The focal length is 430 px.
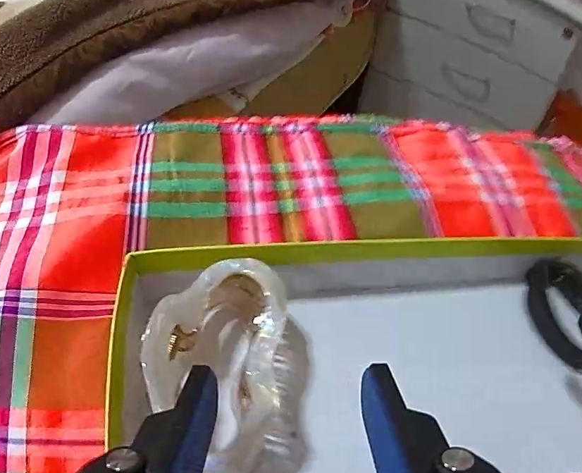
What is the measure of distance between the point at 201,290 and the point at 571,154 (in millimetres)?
367

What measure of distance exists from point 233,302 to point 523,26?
0.797m

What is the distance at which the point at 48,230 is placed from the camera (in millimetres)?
200

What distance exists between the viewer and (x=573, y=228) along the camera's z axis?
0.270 meters

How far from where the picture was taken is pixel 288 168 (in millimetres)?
256

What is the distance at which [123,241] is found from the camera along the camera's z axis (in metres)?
0.204

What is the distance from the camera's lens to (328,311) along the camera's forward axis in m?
0.199

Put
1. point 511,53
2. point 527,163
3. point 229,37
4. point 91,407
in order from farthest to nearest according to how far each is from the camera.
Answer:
point 511,53, point 229,37, point 527,163, point 91,407

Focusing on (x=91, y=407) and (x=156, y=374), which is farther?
(x=91, y=407)

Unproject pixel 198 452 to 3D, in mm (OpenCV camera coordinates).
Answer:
(-21, 49, 90)

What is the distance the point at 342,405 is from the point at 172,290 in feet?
0.284

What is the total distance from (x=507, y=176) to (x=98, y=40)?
379 millimetres

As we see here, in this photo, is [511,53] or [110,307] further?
[511,53]

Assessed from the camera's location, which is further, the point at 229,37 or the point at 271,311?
the point at 229,37

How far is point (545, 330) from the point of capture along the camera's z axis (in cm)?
20.0

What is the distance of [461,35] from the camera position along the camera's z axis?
0.739 metres

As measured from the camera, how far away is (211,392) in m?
0.110

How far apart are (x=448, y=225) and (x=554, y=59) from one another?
2.277 ft

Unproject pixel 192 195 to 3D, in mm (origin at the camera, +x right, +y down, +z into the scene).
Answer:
(-53, -22, 230)

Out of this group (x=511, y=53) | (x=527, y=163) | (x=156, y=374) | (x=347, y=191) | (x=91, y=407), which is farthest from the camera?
(x=511, y=53)

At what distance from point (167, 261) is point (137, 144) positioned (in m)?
0.114

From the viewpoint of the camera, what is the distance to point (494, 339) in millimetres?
201

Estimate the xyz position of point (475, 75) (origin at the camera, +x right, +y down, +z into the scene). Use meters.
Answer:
(0.372, -0.329, 0.779)
